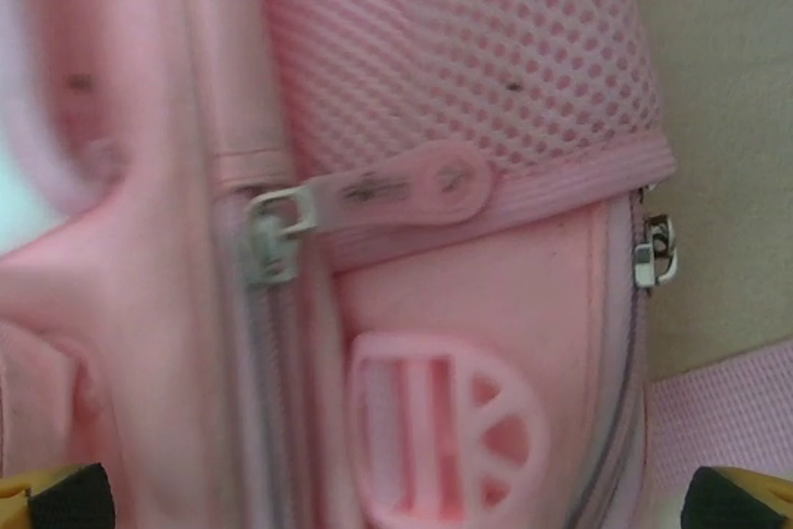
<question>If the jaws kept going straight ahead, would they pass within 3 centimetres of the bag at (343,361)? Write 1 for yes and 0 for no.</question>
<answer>1</answer>
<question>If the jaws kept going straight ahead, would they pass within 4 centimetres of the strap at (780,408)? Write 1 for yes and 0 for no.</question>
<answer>0</answer>
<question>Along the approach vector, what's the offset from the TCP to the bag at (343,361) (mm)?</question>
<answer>25 millimetres along the approach axis.</answer>
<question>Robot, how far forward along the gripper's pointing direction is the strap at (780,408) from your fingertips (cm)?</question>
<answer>Roughly 3.0 centimetres.</answer>
